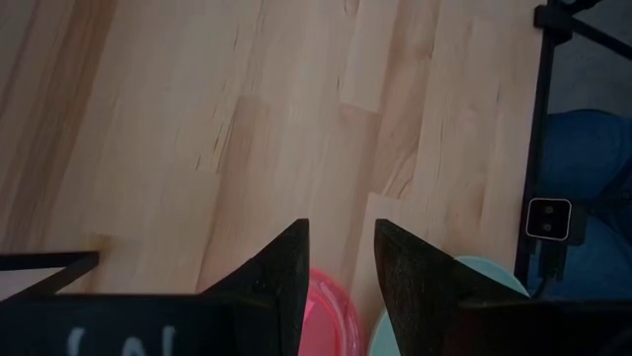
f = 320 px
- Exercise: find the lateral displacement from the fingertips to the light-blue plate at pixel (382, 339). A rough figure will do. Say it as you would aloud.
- right: two inches
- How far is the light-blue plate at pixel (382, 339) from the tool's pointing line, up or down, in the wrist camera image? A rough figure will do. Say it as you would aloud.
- down: seven inches
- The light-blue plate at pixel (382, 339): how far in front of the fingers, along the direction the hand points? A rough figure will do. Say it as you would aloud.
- five inches
